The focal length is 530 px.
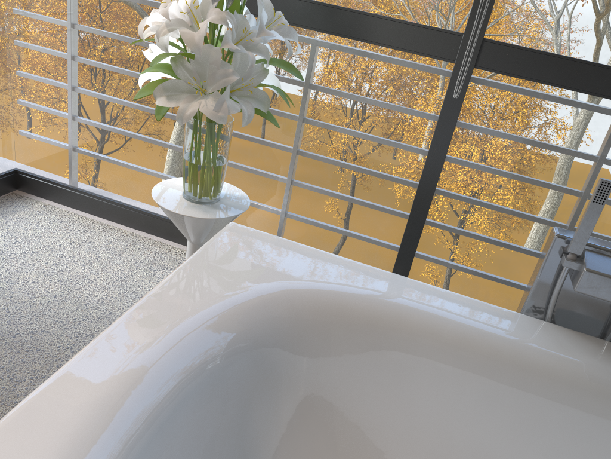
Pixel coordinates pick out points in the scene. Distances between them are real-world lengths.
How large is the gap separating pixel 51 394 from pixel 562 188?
4.53 m

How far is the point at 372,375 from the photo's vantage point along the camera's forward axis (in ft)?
4.12

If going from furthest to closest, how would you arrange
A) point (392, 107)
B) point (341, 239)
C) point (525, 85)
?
point (341, 239) > point (525, 85) > point (392, 107)

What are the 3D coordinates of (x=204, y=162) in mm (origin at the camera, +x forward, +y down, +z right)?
(1546, -179, -295)

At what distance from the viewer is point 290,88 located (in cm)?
371

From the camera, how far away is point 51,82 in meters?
6.52

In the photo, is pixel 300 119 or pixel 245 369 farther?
pixel 300 119

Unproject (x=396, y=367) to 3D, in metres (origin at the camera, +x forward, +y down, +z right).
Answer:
(1.25, 0.34, 0.22)

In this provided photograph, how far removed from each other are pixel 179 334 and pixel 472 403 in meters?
0.69

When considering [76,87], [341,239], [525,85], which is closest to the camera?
[76,87]

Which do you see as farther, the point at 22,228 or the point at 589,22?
the point at 589,22

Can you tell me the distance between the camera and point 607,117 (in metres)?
3.00

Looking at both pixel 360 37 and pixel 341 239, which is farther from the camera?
pixel 341 239

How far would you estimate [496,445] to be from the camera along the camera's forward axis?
1.21m

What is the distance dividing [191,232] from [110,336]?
67 centimetres

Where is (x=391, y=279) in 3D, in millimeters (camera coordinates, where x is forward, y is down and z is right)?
(1371, 143, 223)

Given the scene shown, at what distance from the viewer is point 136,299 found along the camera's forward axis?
192 cm

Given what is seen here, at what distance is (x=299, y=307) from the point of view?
123 cm

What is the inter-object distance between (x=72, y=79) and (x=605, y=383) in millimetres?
6566

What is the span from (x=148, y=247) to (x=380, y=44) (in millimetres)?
1252

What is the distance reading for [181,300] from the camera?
1.12m

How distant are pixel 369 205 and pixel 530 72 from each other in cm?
346

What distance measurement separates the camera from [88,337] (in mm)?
1698
